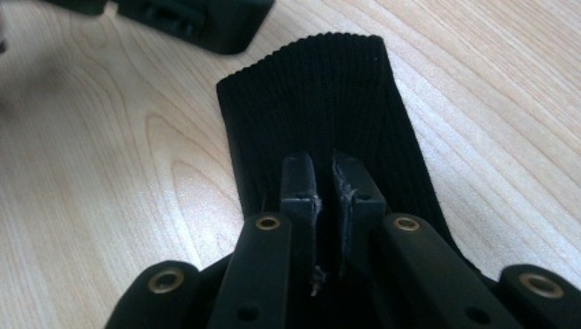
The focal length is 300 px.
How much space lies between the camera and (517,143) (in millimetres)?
113

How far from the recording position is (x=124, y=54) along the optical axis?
15.1 cm

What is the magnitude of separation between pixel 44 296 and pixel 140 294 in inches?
3.95

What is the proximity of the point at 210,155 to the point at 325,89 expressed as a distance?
0.184ft

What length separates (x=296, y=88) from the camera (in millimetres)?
111

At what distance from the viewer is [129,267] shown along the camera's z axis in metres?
0.118

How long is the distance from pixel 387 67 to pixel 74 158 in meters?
0.143

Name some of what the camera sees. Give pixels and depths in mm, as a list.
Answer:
- cuff (322,88): 107 mm

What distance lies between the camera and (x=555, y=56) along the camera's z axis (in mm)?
121

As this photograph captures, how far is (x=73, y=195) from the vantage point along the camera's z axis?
131 mm

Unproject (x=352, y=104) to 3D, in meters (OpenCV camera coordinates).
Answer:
(0.022, -0.021, 0.105)

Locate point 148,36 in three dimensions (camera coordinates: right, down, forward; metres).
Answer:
(-0.073, -0.066, 0.152)

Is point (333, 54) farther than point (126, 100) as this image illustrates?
No

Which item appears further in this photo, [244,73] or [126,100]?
[126,100]

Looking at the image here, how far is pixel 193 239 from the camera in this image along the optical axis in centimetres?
11.8

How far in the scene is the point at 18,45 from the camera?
162 millimetres

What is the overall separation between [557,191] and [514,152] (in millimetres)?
19

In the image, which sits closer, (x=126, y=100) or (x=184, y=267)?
(x=184, y=267)
